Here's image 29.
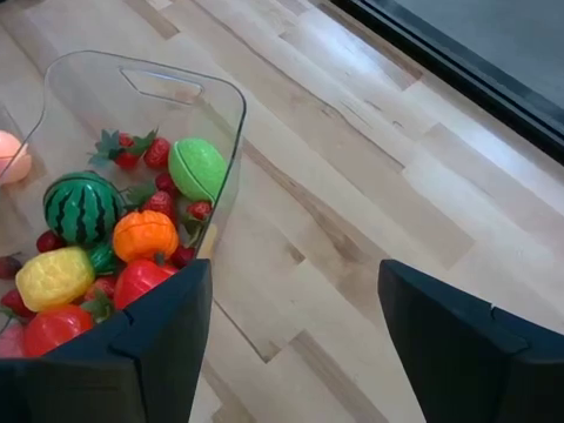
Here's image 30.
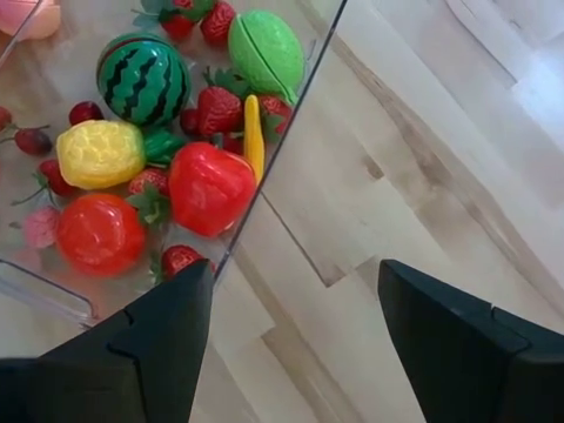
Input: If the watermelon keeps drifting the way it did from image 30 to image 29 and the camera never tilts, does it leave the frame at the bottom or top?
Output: bottom
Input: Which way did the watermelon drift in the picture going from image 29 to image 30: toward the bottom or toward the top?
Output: toward the top
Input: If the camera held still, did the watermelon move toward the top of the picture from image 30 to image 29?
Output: no
